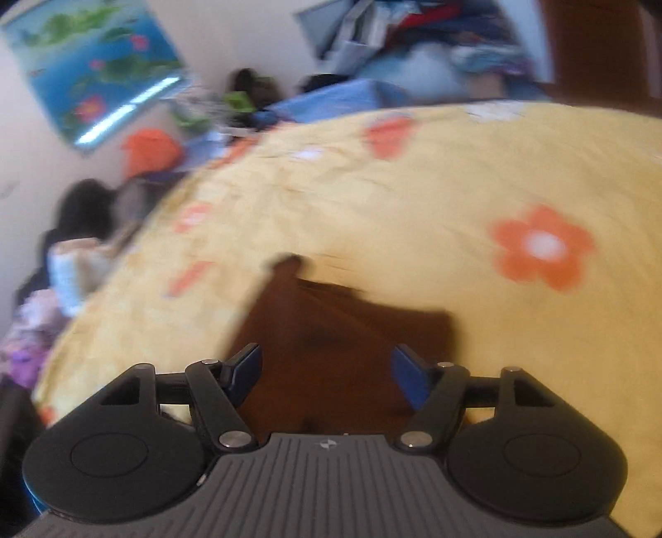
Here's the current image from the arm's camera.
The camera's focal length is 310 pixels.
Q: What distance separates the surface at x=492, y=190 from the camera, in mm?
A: 286 millimeters
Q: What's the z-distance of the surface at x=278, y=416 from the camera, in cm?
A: 19 centimeters
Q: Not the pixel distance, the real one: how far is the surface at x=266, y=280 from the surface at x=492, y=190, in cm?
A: 26 centimeters
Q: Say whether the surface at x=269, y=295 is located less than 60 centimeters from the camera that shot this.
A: Yes
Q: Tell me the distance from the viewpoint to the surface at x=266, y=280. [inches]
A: 13 inches
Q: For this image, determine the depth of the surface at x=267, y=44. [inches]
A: 84 inches
